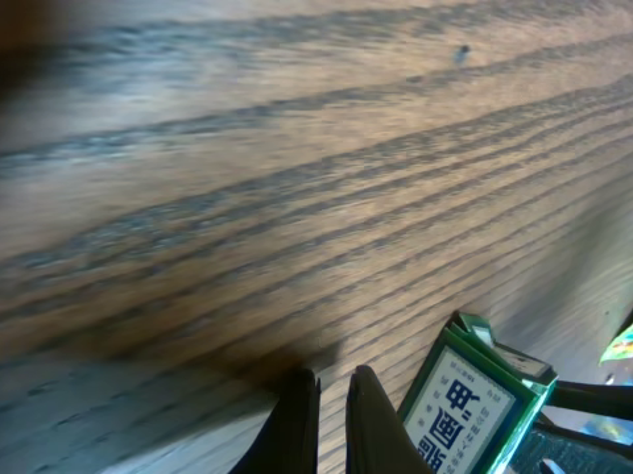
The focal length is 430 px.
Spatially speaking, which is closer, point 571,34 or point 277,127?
point 277,127

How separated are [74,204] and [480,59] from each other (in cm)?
7.3

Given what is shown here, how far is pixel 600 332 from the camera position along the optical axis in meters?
0.33

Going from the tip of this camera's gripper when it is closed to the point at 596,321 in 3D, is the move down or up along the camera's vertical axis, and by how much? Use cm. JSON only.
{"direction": "down", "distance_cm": 2.6}

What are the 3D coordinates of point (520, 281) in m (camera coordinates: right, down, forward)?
(0.074, 0.016, 0.154)

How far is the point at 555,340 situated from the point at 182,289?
0.792 ft

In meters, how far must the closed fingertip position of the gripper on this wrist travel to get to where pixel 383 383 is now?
0.03

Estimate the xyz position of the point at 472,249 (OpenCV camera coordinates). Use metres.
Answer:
(0.043, 0.003, 0.117)

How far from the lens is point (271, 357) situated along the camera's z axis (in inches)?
3.33

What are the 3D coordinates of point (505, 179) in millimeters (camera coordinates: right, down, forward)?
(49, -15, 109)

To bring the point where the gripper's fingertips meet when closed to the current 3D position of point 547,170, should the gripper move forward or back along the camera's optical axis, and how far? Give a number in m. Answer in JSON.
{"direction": "forward", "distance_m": 0.028}

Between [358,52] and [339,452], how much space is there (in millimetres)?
111

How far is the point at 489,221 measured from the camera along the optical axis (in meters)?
0.12

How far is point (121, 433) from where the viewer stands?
0.230ft

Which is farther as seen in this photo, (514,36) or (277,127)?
(514,36)

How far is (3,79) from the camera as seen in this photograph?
0.04m

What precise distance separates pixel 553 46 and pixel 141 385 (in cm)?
10.7

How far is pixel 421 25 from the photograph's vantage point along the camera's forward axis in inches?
2.65

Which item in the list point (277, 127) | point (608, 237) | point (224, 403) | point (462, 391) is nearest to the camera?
point (277, 127)

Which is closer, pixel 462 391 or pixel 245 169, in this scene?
pixel 245 169

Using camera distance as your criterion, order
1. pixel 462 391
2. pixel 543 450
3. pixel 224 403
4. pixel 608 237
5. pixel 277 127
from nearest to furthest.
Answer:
pixel 277 127, pixel 224 403, pixel 462 391, pixel 543 450, pixel 608 237

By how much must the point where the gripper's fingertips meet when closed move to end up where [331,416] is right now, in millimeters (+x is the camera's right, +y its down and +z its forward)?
(4, 14, 18)

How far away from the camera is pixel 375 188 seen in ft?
0.26

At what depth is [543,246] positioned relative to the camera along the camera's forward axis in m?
0.15

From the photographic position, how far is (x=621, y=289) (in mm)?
296

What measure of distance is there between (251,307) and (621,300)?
34.9cm
